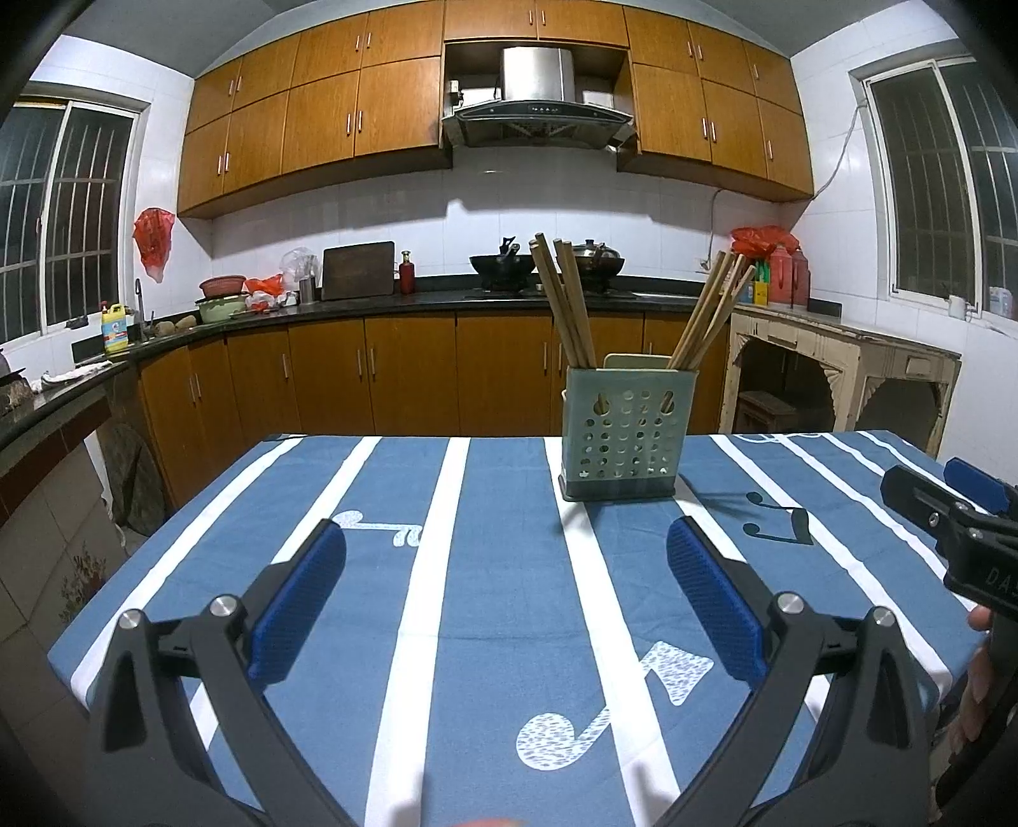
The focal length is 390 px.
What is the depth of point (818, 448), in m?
0.503
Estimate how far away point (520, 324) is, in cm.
152.0
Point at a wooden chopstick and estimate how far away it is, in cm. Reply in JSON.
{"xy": [567, 259], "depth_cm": 28.9}
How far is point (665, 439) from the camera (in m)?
0.387
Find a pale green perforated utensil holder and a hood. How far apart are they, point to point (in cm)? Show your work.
Pale green perforated utensil holder: at (627, 411), depth: about 37.3 cm
Hood: at (539, 110), depth: about 132.1 cm
Offset in the image plane: about 132.6 cm
Depth offset = 132.1 - 37.3 = 94.8 cm
Straight-line distance = sqrt(offset in the image plane^2 + depth offset^2) = sqrt(132.6^2 + 94.8^2) = 163.0 cm
